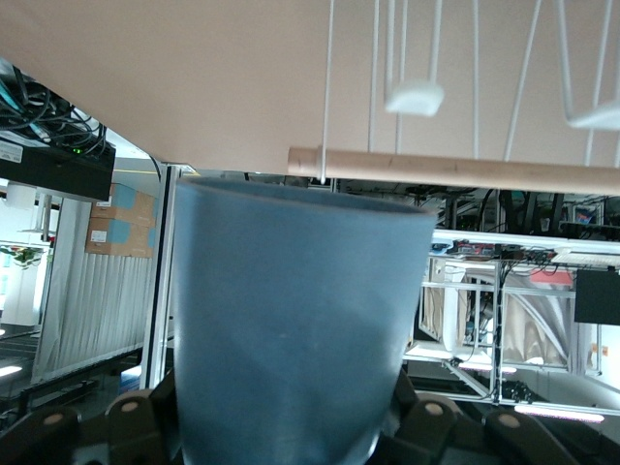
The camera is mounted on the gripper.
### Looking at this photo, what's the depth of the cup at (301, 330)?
Approx. 9.2 cm

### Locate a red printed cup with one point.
No red printed cup in this image

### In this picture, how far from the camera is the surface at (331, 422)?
Approx. 10.2 cm

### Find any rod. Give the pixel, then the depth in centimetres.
(455, 171), 18.5 cm

